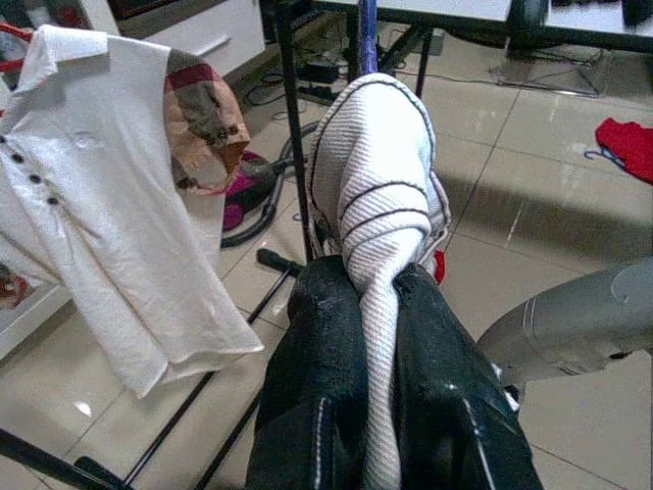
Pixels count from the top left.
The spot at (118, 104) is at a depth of 44 centimeters.
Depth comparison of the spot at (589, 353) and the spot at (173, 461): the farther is the spot at (173, 461).
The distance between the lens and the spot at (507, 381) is 55 centimeters.
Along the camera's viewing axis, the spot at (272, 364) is 7 centimeters out.
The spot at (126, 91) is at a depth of 44 centimeters.
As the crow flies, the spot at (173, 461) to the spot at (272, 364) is 97 centimeters.
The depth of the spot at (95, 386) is 100 centimeters.
